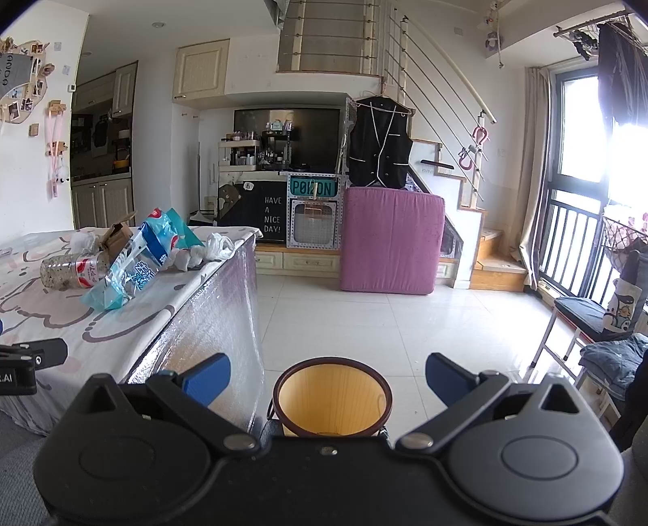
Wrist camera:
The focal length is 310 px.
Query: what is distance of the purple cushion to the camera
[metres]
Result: 2.12
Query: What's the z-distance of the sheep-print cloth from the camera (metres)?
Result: 0.30
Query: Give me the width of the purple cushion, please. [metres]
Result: 0.74
